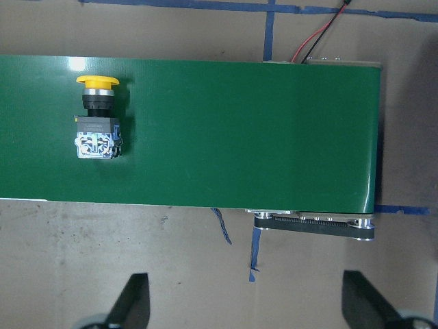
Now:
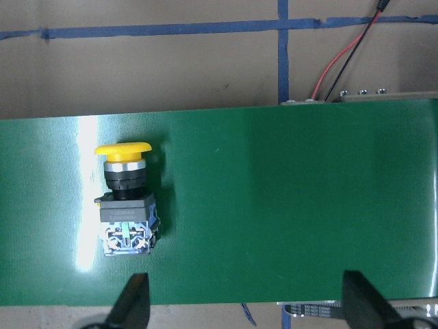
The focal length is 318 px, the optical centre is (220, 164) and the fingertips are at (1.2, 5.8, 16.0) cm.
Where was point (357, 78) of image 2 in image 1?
[324, 54]
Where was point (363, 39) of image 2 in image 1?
[331, 24]
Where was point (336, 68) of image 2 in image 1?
[309, 45]
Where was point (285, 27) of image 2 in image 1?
[272, 10]
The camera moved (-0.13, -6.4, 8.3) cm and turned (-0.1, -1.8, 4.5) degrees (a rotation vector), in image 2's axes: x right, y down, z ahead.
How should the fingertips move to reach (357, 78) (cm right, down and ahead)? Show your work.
In image 1: (324, 54)
Lens distortion: small
Without the rotation = (324, 54) rotated by (0.1, 1.8, -4.5) degrees = (326, 44)
Parallax in y = 44 − 78 = -34 px
Pixels from centre = 44 − 164 = -120 px
Depth = (focal length × move down − pixels from centre × move ahead) / parallax = (318 × (-6.4) − (-120) × 8.3) / (-34) = (-2035.2 − (-996)) / (-34) = -1039.2 / (-34) = 30.6 cm
Right of the camera = (x − centre x) × depth / focal length = (357 − 220) × 30.6 / 318 = 13.2 cm
Down from the camera = (y − centre y) × depth / focal length = (78 − 164) × 30.6 / 318 = -8.3 cm
From the fingertips = (right, down, depth) − fingertips = (13.2, -8.3, 30.6) − (1.2, 5.8, 16.0) = (12.0, -14.1, 14.6) cm
Between the fingers? no
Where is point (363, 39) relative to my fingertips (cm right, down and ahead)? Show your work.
In image 1: (331, 24)
Lens distortion: small
Without the rotation = (331, 24) rotated by (0.1, 1.8, -4.5) degrees = (331, 13)
Parallax in x = 331 − 363 = -32 px
Pixels from centre = 331 − 220 = 111 px
Depth = (focal length × move right − pixels from centre × move ahead) / parallax = (318 × (-0.13) − 111 × 8.3) / (-32) = (-41.34 − 921.3) / (-32) = -962.64 / (-32) = 30.1 cm
Right of the camera = (x − centre x) × depth / focal length = (363 − 220) × 30.1 / 318 = 13.5 cm
Down from the camera = (y − centre y) × depth / focal length = (39 − 164) × 30.1 / 318 = -11.8 cm
From the fingertips = (right, down, depth) − fingertips = (13.5, -11.8, 30.1) − (1.2, 5.8, 16.0) = (12.3, -17.6, 14.1) cm
Between the fingers? no
